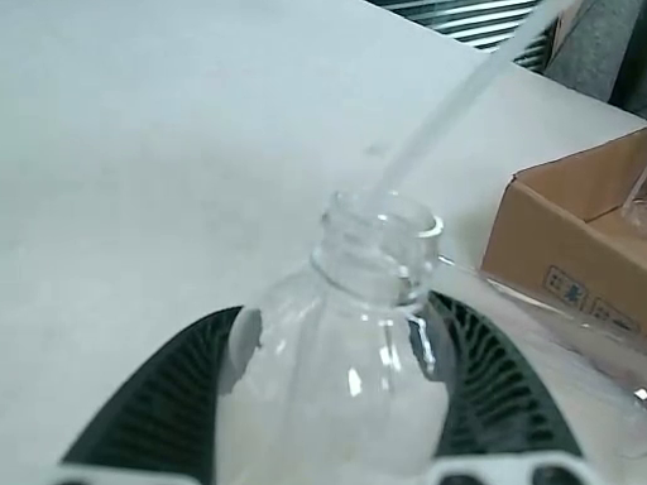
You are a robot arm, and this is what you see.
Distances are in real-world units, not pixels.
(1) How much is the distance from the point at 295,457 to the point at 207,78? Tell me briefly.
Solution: Around 34 centimeters.
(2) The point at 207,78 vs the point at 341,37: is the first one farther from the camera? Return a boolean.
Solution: False
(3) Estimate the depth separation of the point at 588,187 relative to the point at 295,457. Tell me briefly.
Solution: 12 centimeters more distance.
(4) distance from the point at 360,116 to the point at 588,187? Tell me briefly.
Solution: They're about 18 centimeters apart.
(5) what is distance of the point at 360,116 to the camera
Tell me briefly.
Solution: Roughly 42 centimeters from the viewpoint.
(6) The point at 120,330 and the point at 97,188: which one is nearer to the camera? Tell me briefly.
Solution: Going with the point at 120,330.
